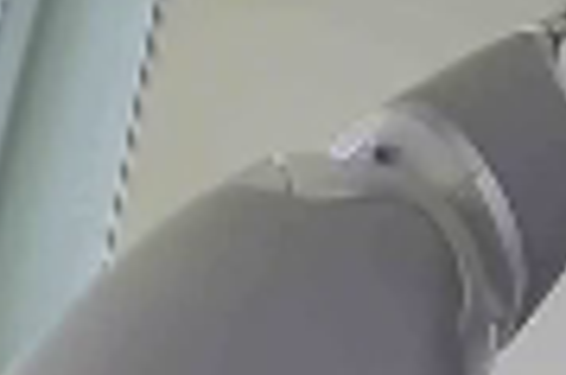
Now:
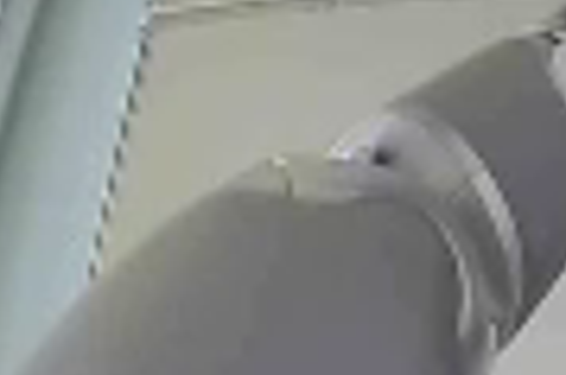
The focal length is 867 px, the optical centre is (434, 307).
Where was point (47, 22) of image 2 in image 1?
out of view
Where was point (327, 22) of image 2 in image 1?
out of view
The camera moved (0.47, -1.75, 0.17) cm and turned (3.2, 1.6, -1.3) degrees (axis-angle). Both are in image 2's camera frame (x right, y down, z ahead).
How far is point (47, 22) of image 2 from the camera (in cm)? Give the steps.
Same point in image 1: out of view, so can't triangulate
Depth: about 189.3 cm
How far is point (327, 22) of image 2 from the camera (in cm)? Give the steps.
Same point in image 1: out of view, so can't triangulate
Depth: about 124.7 cm
